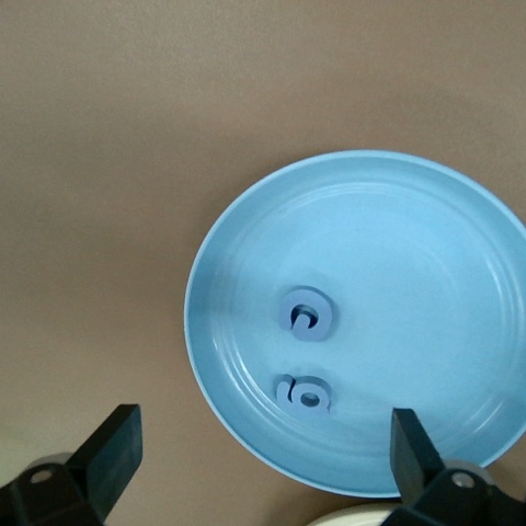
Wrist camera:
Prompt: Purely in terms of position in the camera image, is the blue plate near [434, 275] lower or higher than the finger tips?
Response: higher

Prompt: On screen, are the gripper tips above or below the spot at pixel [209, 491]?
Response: above

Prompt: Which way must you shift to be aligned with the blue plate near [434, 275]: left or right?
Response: right

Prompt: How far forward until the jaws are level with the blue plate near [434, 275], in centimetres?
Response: 7.2 centimetres

